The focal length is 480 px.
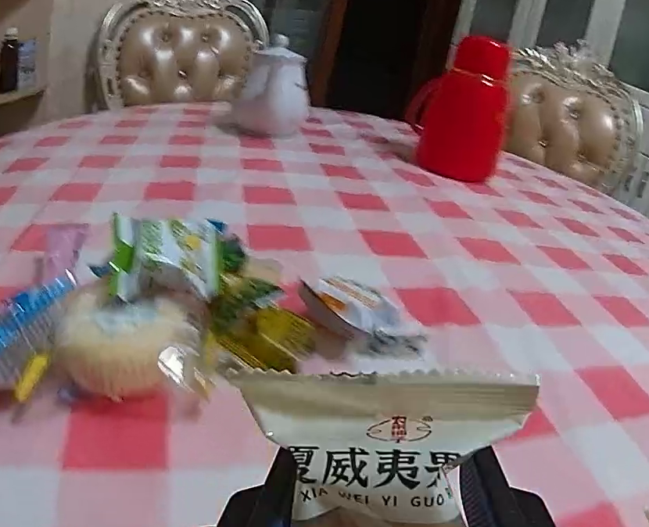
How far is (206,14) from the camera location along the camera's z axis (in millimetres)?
1237

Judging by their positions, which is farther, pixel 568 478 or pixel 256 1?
pixel 256 1

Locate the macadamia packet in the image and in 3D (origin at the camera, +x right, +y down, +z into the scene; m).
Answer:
(385, 467), at (0.011, 0.039, 0.086)

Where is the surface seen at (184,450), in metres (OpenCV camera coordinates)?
(-0.067, 0.085, 0.207)

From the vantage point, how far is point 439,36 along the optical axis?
6.864ft

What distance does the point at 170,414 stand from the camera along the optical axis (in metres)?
0.226

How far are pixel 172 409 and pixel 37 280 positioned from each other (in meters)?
0.172

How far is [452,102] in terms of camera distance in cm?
66.2

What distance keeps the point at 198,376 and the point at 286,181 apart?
36.6cm

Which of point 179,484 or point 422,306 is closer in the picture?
point 179,484

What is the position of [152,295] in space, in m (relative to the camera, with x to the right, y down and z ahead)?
(-0.092, 0.015, 0.245)

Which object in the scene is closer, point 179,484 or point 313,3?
point 179,484

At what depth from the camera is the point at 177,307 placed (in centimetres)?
24.6

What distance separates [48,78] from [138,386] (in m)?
1.203

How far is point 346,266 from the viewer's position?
390 millimetres

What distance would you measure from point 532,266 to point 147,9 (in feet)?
3.973

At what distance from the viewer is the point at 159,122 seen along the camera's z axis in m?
0.760

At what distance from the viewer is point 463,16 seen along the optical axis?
2.010m
